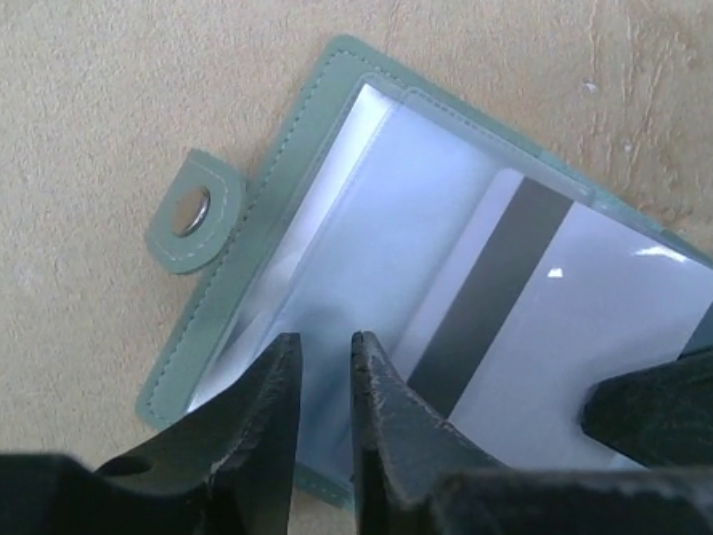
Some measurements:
Prompt: How much distance separates the camera from the card holder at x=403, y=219?
Response: The depth is 152mm.

Prompt: What left-right shift would put the TCP in line with the card holder?
Response: Something like 19mm to the right.

